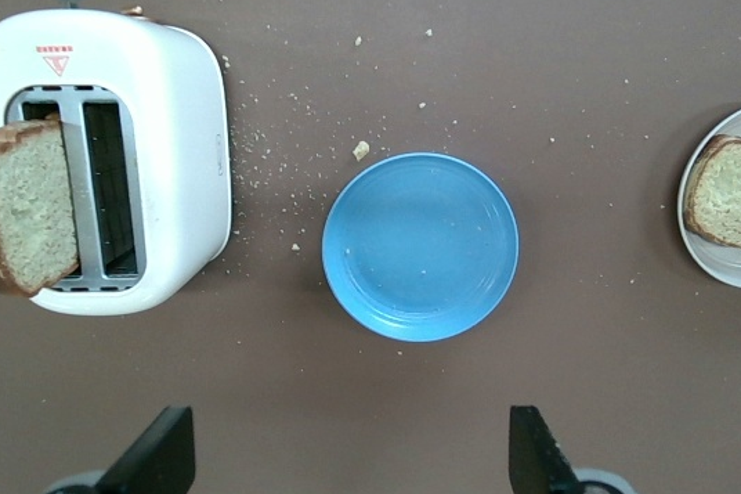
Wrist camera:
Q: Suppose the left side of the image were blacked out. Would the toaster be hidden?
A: Yes
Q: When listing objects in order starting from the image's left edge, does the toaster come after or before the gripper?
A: Before
